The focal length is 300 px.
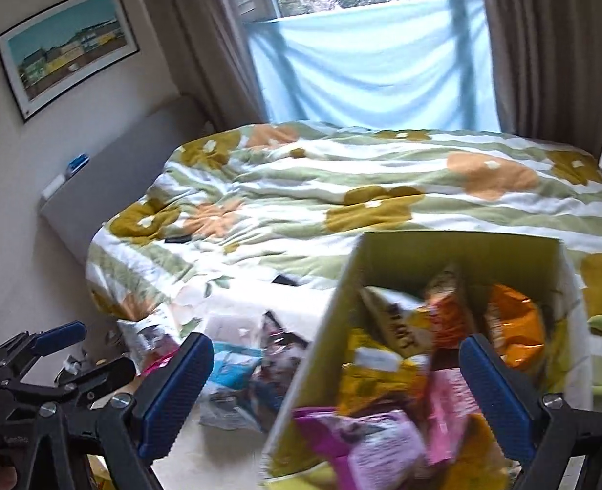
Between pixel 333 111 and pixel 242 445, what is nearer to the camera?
pixel 242 445

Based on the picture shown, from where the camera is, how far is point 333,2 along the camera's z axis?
3.606 feet

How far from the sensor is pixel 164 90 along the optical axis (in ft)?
4.866

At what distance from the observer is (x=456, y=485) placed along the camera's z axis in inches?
6.04

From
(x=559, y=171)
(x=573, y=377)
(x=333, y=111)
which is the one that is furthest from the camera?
(x=333, y=111)

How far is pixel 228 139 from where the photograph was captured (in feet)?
4.422

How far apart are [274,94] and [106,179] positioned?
3.418 ft

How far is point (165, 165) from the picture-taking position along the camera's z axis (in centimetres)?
125.4

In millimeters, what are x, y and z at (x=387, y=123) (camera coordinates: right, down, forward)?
(442, -643, 1430)

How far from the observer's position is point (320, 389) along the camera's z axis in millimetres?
264

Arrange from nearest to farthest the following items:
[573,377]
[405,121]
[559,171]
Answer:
[573,377] < [559,171] < [405,121]

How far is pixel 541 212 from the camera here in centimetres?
63.2

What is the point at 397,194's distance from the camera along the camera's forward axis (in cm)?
86.6

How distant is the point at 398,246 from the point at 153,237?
1.035 meters

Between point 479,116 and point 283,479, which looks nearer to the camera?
point 283,479

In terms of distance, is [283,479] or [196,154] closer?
[283,479]

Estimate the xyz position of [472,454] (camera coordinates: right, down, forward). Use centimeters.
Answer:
(12.1, 15.4, 15.1)

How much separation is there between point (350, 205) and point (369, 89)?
2.686 ft

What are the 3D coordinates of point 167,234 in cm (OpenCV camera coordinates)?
(-52.6, -4.2, 109.4)

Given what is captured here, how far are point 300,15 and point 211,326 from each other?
1.500 metres

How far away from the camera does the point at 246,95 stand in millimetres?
1441

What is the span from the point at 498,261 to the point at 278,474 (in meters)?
0.322

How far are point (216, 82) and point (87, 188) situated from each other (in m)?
0.865
